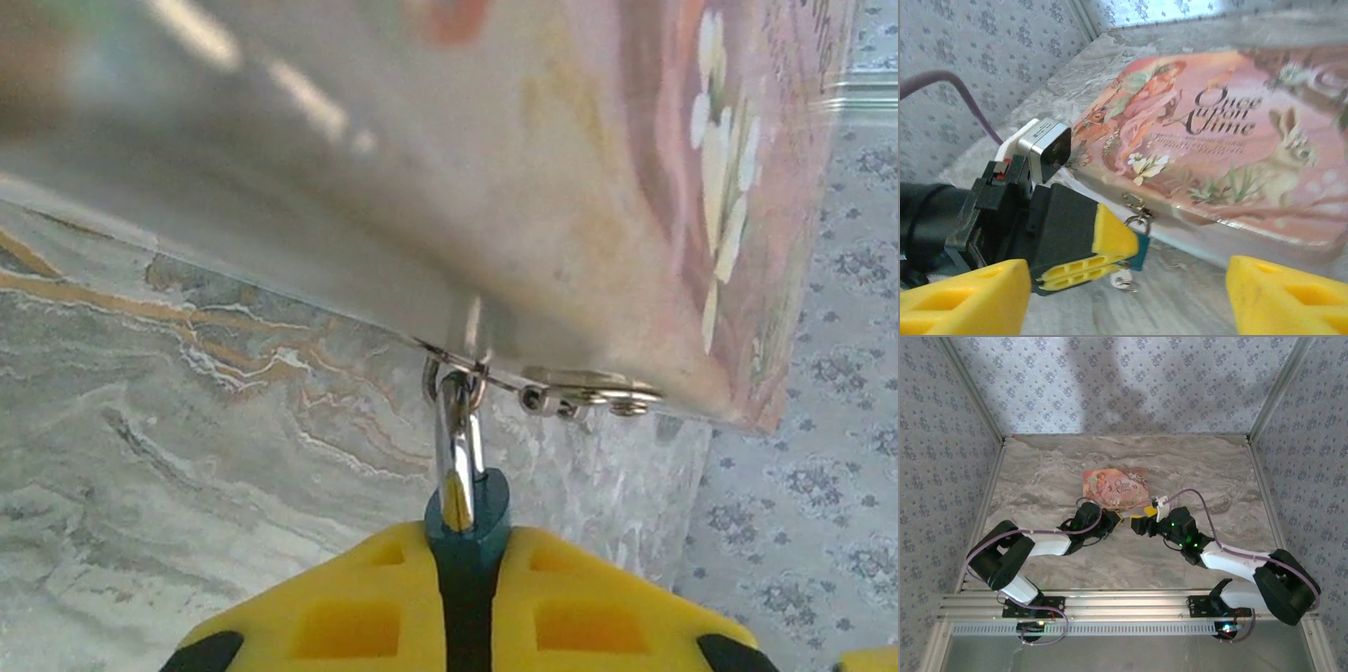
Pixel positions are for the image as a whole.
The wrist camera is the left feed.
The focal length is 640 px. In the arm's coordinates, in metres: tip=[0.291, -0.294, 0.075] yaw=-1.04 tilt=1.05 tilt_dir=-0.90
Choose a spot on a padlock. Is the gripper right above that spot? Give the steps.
Padlock: at (468, 518)
Going straight down, the gripper lands at: (204, 459)
Error right in the image ≈ -0.006 m, ignoring height (the point only appears right of the landing spot because of the viewpoint)
Error up in the image ≈ 0.013 m, ignoring height (the point only appears below the landing spot because of the viewpoint)
Image right, in the arm's axes = (cos(yaw), sin(yaw)) = (cos(-1.04), sin(-1.04)) = (0.506, -0.862)
Image up, in the arm's axes = (-sin(yaw), cos(yaw)) = (0.862, 0.506)
Move = error right · image right + error up · image up = -0.006 · (0.506, -0.862) + 0.013 · (0.862, 0.506) = (0.008, 0.012) m
Target = tip + move = (0.291, -0.294) + (0.008, 0.012) = (0.299, -0.282) m
Length of the move = √(0.008² + 0.012²) = 0.014 m
Lined up (within 0.02 m)? 0.014 < 0.02, so yes
